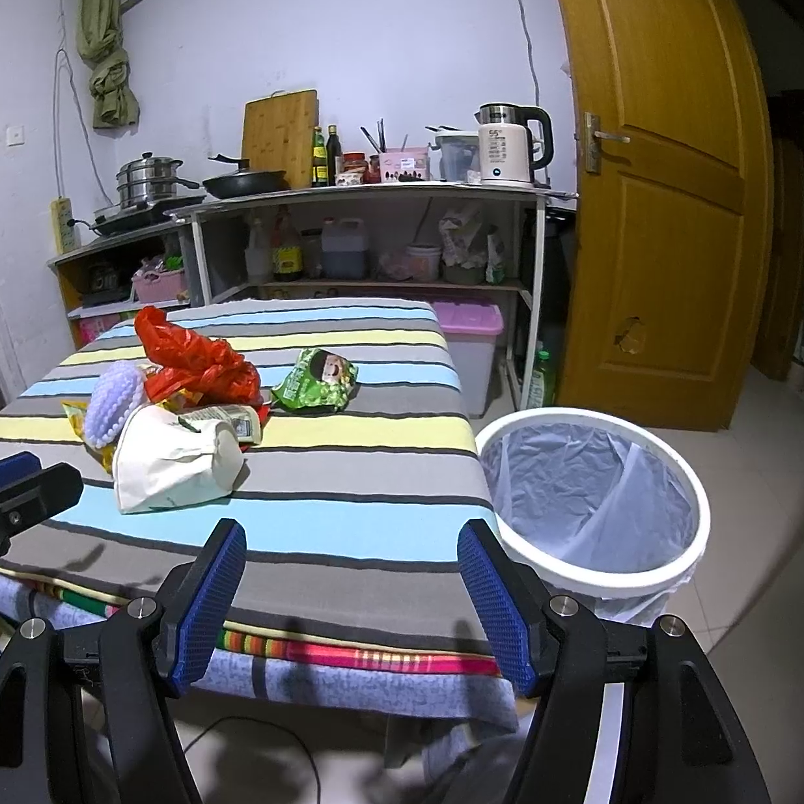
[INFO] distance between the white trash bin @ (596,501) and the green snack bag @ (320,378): 35.4 centimetres
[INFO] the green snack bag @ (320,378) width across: 5.5 centimetres
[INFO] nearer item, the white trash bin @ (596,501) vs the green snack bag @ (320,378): The green snack bag
